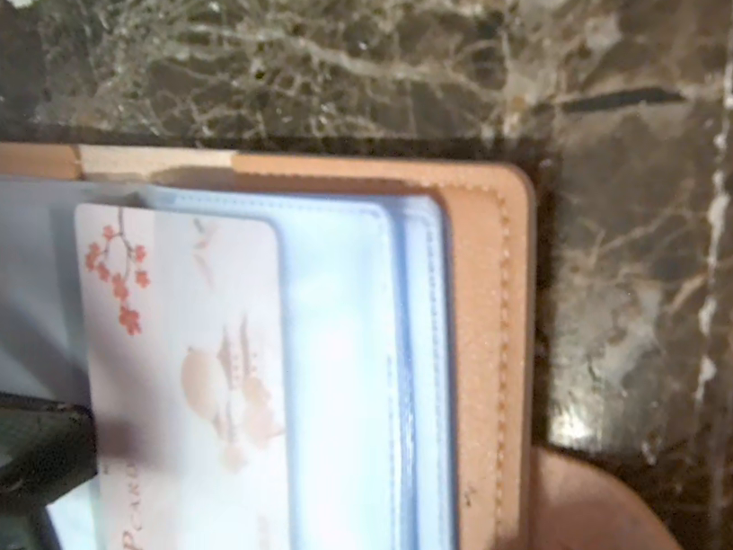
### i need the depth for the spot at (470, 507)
9.5 cm

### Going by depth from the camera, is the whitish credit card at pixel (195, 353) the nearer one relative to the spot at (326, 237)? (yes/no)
No

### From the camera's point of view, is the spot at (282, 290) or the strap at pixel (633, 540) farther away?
The spot at (282, 290)

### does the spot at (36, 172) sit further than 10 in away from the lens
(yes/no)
No

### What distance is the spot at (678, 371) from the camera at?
7.7 cm

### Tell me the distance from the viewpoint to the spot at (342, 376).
10.3 cm

